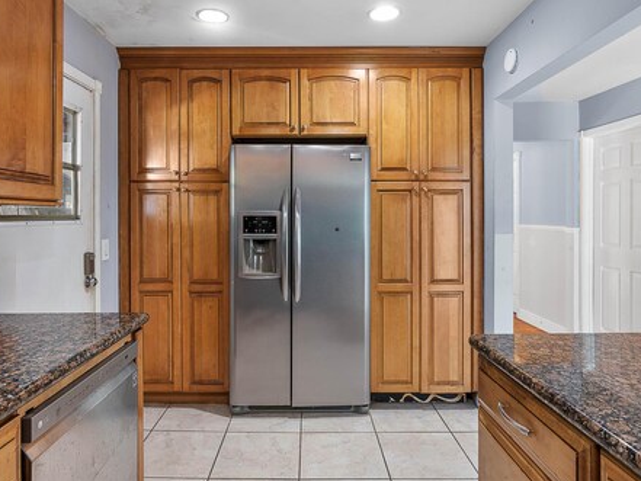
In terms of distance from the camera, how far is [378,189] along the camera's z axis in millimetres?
2979

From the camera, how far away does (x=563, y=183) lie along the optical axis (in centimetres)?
461

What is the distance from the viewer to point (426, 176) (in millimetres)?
2998

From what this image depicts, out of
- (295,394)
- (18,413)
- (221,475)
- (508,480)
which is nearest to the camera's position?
(18,413)

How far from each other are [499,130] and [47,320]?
2.74 meters

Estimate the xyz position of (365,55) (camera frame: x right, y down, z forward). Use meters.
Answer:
(0.31, -1.27, 2.90)

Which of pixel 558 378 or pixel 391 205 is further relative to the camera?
pixel 391 205

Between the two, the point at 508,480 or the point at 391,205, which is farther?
the point at 391,205

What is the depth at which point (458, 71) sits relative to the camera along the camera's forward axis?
9.75ft

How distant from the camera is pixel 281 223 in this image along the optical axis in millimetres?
2752

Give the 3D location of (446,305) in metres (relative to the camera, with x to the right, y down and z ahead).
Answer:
(0.87, 0.45, 3.05)

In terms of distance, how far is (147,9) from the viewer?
2296 millimetres

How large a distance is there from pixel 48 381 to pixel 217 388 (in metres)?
2.02

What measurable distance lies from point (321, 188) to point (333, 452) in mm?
1543

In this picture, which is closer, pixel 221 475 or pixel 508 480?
pixel 508 480

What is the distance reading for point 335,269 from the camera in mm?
2807

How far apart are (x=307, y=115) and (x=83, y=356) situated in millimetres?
2149

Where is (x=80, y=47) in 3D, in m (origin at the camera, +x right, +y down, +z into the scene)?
(-1.39, -1.12, 2.38)

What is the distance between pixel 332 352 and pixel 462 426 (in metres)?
0.93

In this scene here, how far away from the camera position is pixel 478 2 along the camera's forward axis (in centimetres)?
227

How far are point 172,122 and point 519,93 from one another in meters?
2.27

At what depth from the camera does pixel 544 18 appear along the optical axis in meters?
2.15

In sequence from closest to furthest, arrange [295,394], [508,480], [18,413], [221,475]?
[18,413] < [508,480] < [221,475] < [295,394]
